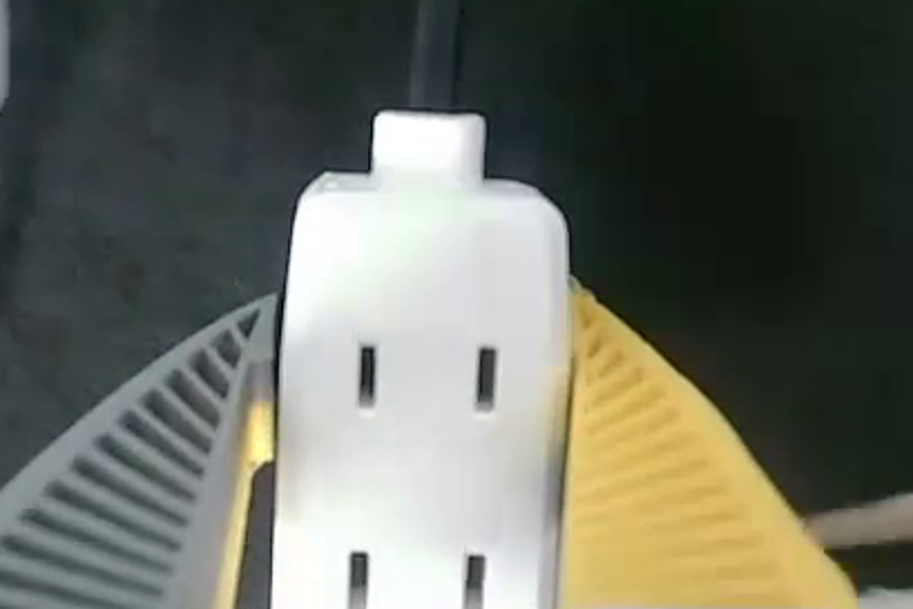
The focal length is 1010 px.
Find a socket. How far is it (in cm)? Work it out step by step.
Location: (418, 523)
Opposite edges: (276, 382), (567, 390)
Span in pixels = √((567 - 276)² + (390 - 382)²) = 291 px
Actual span ≈ 3.3 cm
Distance from the camera = focal length · actual span / span in pixels = 1010 · 3.3 / 291 = 11.5 cm
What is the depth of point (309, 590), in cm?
11.7
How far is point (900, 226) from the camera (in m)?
0.15
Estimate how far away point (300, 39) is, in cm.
15.5
